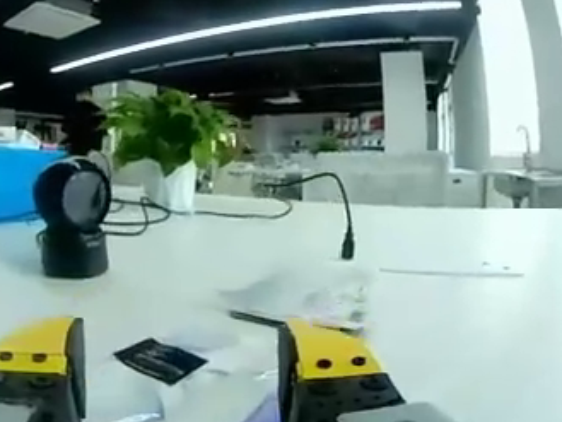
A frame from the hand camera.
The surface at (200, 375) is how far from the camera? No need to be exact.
21 cm
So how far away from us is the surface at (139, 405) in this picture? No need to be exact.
18 cm
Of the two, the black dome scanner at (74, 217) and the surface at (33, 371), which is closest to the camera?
the surface at (33, 371)
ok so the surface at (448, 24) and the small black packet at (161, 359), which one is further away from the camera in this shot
the surface at (448, 24)
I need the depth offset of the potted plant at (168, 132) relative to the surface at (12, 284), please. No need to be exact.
50 cm
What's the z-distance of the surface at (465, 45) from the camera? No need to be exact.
438 cm
